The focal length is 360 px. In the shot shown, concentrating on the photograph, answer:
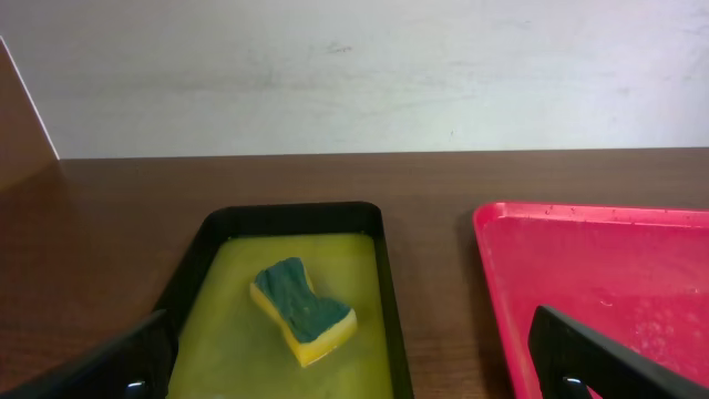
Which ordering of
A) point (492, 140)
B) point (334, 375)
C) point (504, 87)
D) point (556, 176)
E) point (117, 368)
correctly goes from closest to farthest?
point (117, 368), point (334, 375), point (556, 176), point (504, 87), point (492, 140)

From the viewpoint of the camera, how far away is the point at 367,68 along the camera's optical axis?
0.56m

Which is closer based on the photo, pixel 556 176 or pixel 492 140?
pixel 556 176

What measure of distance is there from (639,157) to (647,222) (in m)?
0.23

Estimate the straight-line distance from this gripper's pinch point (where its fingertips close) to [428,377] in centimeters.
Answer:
20.2

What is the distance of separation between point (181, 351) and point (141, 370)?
0.24 metres

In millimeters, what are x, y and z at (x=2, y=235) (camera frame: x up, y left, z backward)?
(-43, 435, -438)

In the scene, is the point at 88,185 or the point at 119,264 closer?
the point at 119,264

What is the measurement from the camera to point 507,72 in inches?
21.98

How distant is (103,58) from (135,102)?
0.246ft

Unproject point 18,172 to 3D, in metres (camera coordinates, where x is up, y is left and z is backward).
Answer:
(0.045, 0.540, -0.569)

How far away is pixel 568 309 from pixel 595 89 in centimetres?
42.4

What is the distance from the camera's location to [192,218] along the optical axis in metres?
0.46

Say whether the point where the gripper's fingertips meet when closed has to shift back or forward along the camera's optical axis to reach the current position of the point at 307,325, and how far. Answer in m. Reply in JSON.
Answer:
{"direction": "forward", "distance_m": 0.175}

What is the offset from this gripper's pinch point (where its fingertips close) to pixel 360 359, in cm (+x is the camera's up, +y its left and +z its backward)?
(-8.8, -0.4, -17.9)

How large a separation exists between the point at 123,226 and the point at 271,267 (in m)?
0.25

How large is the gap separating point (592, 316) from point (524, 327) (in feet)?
0.21

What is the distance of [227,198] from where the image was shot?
502mm

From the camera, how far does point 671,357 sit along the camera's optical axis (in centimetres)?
27.0

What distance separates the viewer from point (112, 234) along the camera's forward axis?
0.43 meters

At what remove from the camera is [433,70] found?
0.56 metres

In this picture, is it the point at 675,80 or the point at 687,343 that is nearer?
the point at 687,343

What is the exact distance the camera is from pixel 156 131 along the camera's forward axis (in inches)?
24.06

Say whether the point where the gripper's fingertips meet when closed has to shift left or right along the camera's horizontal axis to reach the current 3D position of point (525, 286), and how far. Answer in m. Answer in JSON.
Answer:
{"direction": "right", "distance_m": 0.161}

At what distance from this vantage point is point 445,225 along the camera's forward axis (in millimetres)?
432

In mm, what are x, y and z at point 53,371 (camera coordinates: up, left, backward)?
(-31, 54, -64)

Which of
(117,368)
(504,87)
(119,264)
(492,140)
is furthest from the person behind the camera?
(492,140)
